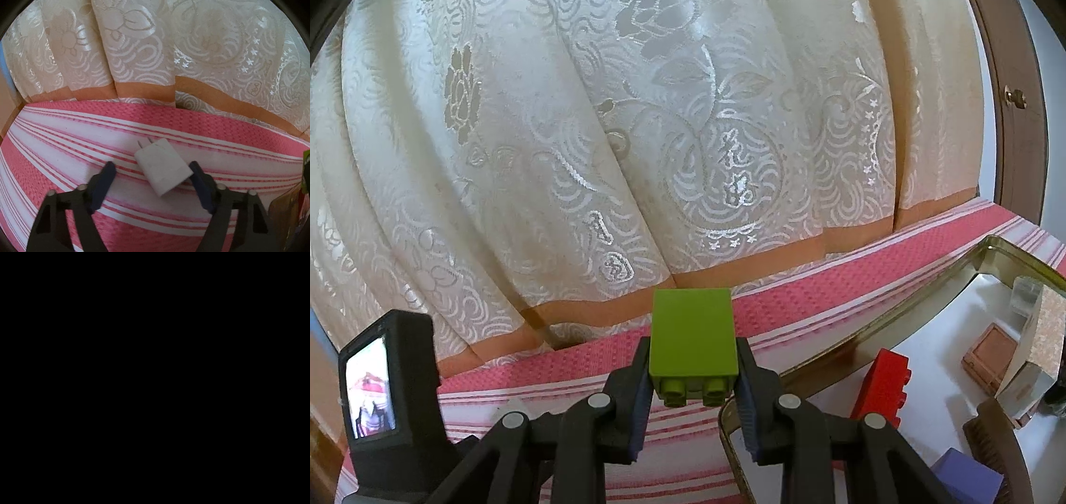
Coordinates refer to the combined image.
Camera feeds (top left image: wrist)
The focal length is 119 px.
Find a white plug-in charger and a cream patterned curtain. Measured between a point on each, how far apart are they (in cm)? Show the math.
White plug-in charger: pixel (162, 167), depth ≈ 10.3 cm
Cream patterned curtain: pixel (155, 48), depth ≈ 10.1 cm
Difference across the image ≈ 11.8 cm
Depth difference = 10.3 - 10.1 = 0.2 cm
Distance = sqrt(difference across the image^2 + depth difference^2) = sqrt(11.8^2 + 0.2^2) = 11.8 cm
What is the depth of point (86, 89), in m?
0.17
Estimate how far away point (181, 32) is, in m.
0.11
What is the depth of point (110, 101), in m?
0.19
